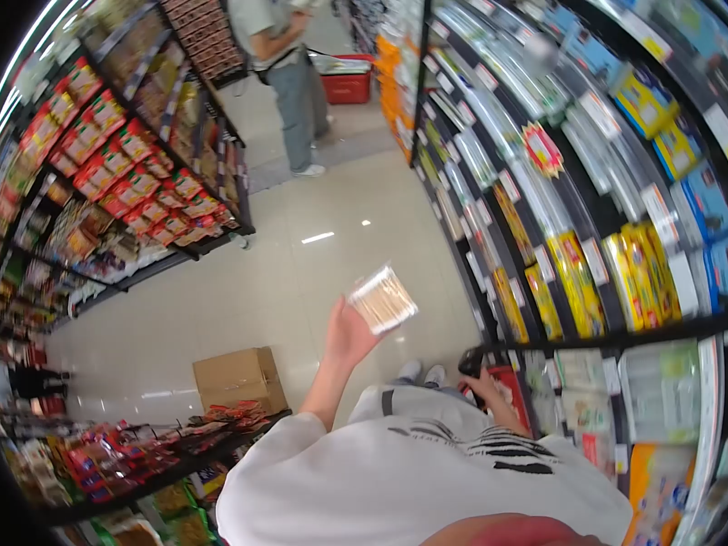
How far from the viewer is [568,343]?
61.2cm

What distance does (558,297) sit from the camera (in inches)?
25.10

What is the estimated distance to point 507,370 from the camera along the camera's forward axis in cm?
114.0

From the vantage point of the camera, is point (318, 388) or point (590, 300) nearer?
point (318, 388)

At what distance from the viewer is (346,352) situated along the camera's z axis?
438mm

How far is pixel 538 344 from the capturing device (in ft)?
2.64

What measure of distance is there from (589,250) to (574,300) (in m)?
0.19

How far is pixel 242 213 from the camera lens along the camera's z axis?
168.7cm

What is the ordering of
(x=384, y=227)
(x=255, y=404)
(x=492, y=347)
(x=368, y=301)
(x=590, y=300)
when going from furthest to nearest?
(x=384, y=227) > (x=492, y=347) > (x=255, y=404) > (x=590, y=300) > (x=368, y=301)

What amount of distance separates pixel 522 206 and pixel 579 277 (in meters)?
0.27

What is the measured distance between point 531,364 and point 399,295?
0.86m

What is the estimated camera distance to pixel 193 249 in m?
1.56

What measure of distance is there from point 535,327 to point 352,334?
28.02 inches

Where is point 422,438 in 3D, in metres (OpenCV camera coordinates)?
(0.065, 0.195, 0.282)

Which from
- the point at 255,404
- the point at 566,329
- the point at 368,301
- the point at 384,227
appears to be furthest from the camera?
the point at 384,227

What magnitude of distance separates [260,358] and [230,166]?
1217mm

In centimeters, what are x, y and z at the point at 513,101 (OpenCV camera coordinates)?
(37.6, -44.2, 54.2)

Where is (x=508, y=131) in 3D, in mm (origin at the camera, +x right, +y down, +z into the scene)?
(423, -422, 674)

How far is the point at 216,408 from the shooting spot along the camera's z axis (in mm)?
1102

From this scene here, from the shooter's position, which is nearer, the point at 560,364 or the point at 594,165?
the point at 594,165

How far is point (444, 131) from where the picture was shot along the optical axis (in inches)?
40.60

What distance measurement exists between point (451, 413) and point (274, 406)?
1070 millimetres

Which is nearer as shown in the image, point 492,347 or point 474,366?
point 474,366
